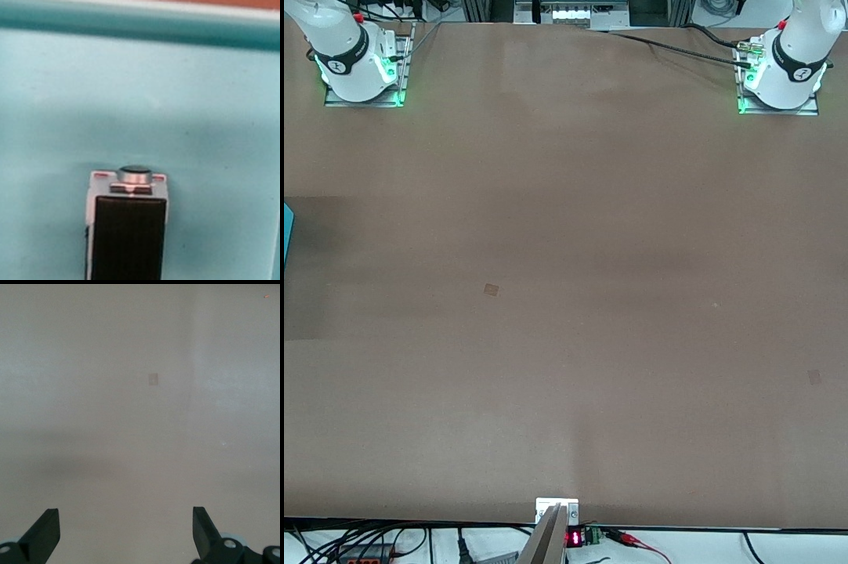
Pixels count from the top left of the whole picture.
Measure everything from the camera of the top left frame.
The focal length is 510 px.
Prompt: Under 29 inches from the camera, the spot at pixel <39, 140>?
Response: yes

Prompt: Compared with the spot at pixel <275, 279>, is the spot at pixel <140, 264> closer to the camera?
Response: yes

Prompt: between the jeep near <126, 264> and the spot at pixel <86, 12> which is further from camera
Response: the jeep near <126, 264>

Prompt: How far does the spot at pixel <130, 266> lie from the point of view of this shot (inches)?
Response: around 11.9 inches

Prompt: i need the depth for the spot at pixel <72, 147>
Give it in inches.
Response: around 13.4 inches

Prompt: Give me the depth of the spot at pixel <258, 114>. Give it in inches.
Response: around 13.6 inches

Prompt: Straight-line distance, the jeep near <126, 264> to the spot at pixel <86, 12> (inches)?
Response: around 5.8 inches

